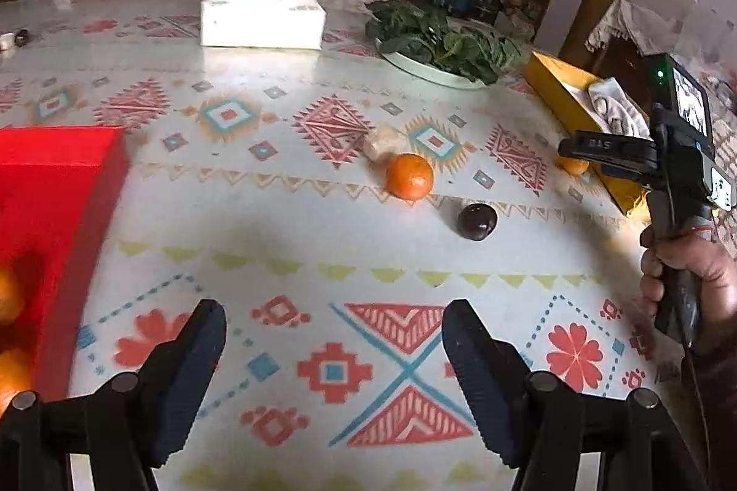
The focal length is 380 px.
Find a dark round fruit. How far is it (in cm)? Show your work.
Location: (477, 219)
Edge pixels: (471, 239), (483, 203)
Size in pixels = √((483 - 471)² + (239 - 203)²) = 38 px
Physical size ≈ 2.6 cm
Depth = focal length × physical size / size in pixels = 380 × 2.6 / 38 = 26.0 cm
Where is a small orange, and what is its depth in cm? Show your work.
Location: (409, 172)
Edge pixels: (386, 177), (433, 177)
Size in pixels = 433 - 386 = 47 px
Physical size ≈ 3.3 cm
Depth = focal length × physical size / size in pixels = 380 × 3.3 / 47 = 26.7 cm
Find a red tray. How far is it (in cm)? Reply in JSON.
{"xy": [54, 183], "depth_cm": 21.4}
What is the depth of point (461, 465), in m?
0.15
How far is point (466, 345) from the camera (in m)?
0.09
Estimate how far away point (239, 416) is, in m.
0.15
